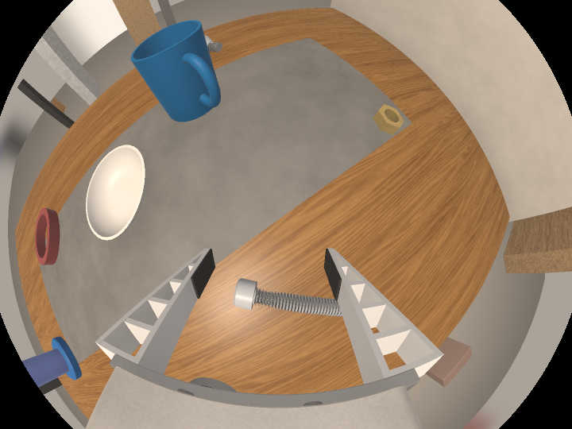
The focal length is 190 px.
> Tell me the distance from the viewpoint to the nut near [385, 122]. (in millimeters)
Roughly 176 mm
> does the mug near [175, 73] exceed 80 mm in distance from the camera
Yes
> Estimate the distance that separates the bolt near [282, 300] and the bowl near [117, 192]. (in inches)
Roughly 8.5 in
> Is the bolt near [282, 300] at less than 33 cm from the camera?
Yes
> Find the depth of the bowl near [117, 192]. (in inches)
Roughly 6.2 in
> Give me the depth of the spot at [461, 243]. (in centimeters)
Roughly 17.5 cm
